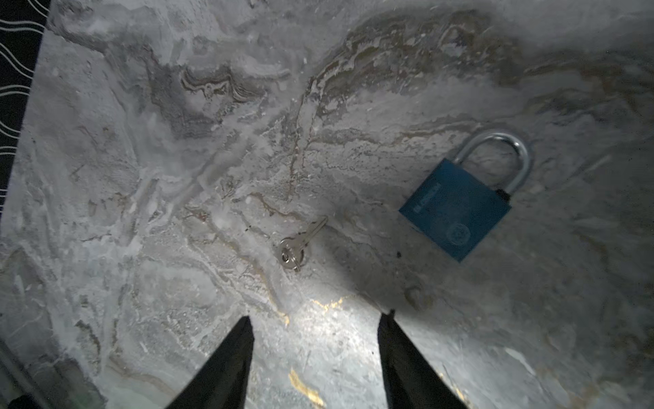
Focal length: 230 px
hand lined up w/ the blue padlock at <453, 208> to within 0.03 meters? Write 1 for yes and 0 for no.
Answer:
0
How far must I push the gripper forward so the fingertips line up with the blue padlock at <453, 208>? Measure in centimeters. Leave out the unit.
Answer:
4
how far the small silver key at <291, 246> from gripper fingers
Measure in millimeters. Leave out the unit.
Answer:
65
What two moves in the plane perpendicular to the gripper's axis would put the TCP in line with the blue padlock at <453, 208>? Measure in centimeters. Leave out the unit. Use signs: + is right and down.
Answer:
(7, -3)
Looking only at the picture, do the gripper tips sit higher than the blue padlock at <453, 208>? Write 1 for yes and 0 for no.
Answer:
0
